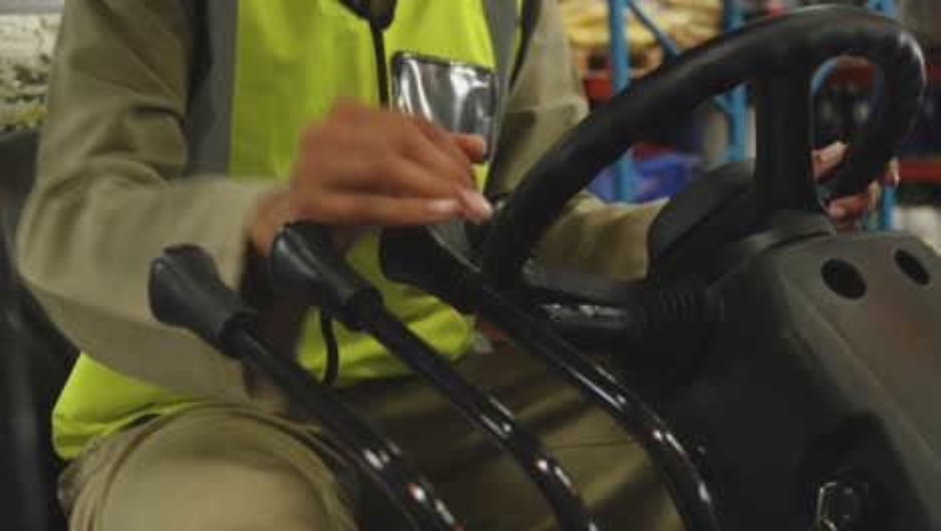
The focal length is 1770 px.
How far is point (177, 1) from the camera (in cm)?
142.8
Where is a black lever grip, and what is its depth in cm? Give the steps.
Pixel: (318, 272)
Opposite edges: (278, 232), (360, 326)
Span in pixels = sqrt((360 - 278)**2 + (326 - 232)**2) = 125 px
Physical span ~ 7.8 cm
Distance = focal length * physical span / span in pixels = 1770 * 7.8 / 125 = 110.4 cm
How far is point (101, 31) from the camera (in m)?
1.39
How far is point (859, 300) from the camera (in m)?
1.19
